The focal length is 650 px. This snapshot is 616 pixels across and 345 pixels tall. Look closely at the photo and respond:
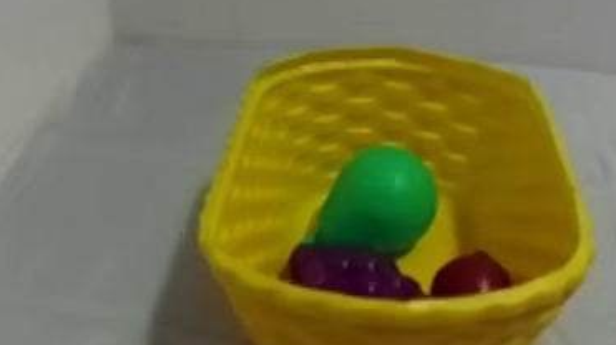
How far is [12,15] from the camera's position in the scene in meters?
0.50

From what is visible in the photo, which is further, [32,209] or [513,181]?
[32,209]

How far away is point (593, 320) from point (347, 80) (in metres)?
0.22

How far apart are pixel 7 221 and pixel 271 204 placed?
21.7cm

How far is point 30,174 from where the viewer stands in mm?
502

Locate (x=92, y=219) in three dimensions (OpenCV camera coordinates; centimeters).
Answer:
(-15.8, 3.3, 45.1)

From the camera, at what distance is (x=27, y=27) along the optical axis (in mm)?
529

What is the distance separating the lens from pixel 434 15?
65.0 centimetres

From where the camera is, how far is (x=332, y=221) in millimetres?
400

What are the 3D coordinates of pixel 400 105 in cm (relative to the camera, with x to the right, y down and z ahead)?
(6.4, -4.7, 43.8)

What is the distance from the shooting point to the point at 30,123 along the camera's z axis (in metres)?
0.55

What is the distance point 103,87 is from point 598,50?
1.705 feet

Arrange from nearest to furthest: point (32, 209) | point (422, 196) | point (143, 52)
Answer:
point (422, 196)
point (32, 209)
point (143, 52)

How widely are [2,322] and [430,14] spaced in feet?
1.64

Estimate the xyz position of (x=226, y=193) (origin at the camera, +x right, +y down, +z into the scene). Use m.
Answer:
(-0.039, 0.010, 0.305)

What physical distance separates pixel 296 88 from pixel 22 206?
234 mm

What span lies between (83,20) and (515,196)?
479mm

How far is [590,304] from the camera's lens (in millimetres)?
373

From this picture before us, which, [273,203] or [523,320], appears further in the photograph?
[273,203]

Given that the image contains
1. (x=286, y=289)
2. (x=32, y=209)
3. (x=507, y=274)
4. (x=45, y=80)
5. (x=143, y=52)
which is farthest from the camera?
(x=143, y=52)

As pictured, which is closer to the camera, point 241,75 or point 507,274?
point 507,274

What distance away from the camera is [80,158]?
1.704 ft

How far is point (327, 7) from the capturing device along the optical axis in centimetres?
66.2
